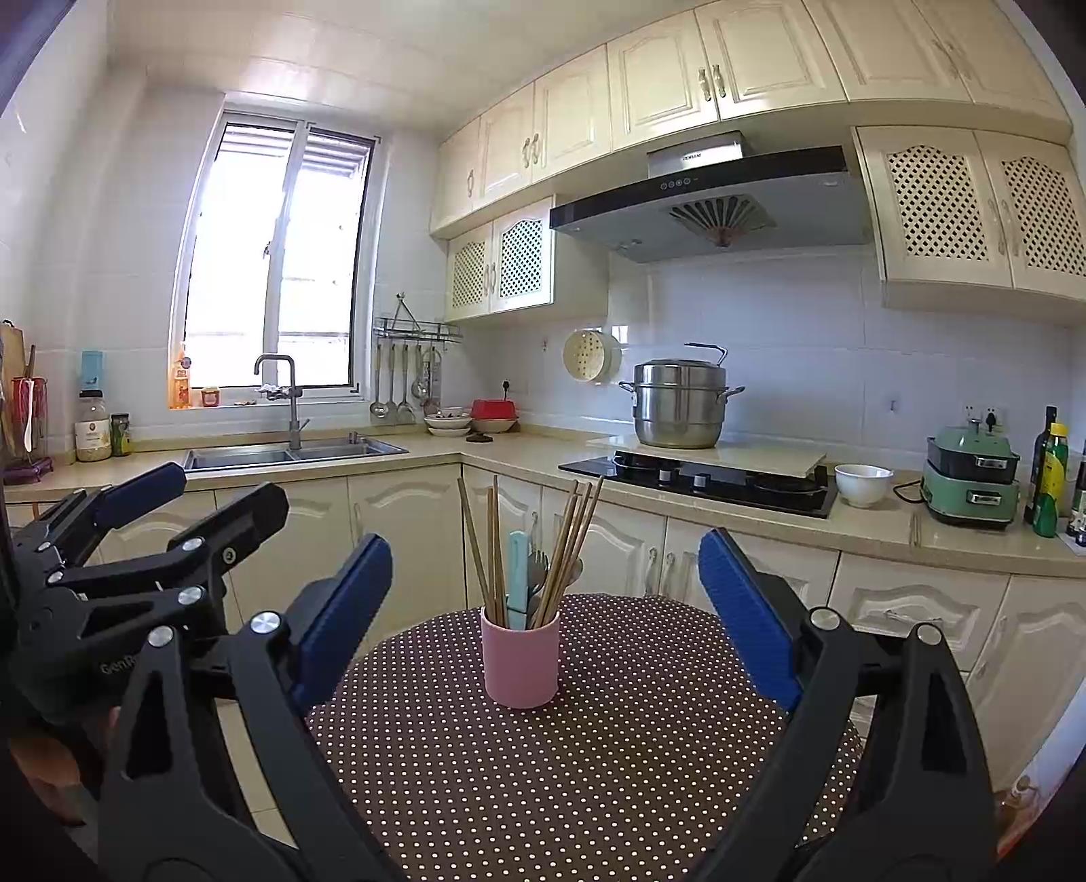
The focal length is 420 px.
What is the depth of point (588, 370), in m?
1.699
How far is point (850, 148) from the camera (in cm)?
70.7
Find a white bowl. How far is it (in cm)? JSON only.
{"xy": [861, 485], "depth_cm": 72.3}
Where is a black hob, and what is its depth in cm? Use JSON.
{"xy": [812, 494], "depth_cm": 86.1}
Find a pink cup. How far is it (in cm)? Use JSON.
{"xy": [518, 659], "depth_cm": 37.0}
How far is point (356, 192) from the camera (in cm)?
165.7
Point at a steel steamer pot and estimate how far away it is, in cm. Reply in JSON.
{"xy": [680, 396], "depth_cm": 109.7}
